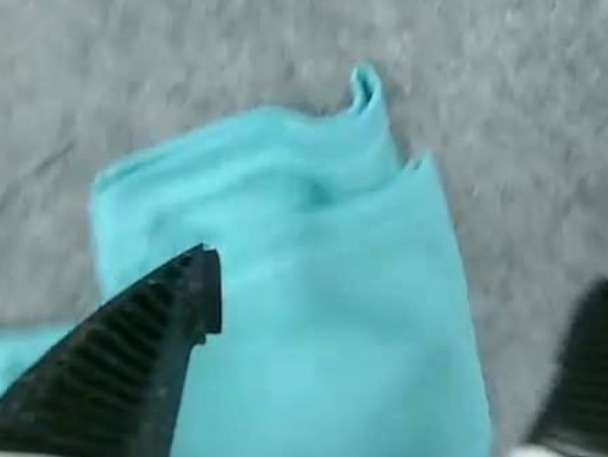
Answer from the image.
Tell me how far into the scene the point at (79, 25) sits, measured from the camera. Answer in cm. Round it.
15 centimeters.
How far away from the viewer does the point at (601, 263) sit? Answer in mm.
206 millimeters.
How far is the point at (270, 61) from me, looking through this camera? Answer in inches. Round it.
6 inches.
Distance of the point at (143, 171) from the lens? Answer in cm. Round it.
16 centimeters.
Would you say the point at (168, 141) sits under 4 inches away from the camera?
No.
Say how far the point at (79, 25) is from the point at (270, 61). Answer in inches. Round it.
2 inches.
